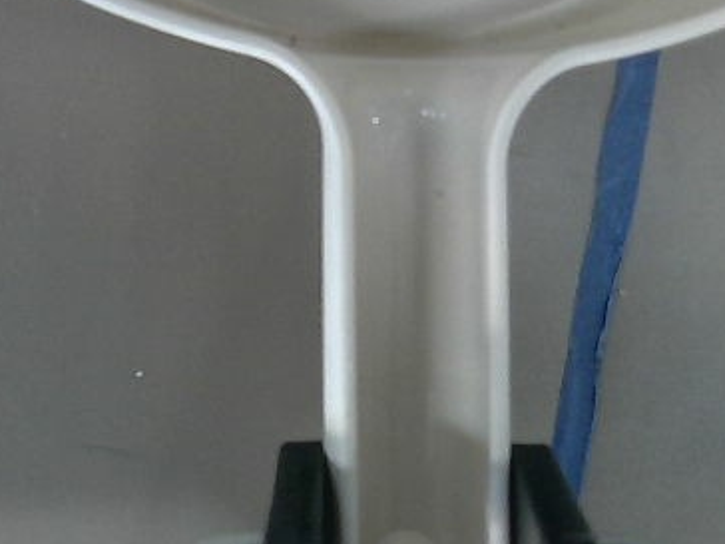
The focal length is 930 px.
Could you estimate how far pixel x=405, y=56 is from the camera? ~15.5cm
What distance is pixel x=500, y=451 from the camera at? ~14.0cm
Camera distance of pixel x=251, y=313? ~22.7cm
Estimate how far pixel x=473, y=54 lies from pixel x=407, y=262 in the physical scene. ~3.6cm
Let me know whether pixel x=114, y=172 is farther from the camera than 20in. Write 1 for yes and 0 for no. 0
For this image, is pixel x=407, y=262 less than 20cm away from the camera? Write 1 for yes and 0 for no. 1
